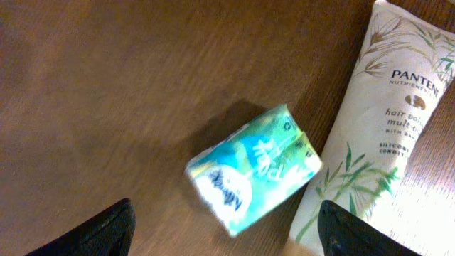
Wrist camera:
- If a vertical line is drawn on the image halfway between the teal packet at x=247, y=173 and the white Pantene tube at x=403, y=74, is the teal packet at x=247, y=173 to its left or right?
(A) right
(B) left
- (B)
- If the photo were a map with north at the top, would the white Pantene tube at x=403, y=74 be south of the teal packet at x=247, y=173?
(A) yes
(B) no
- (B)
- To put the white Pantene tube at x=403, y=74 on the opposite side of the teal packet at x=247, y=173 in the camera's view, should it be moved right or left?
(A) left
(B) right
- (A)
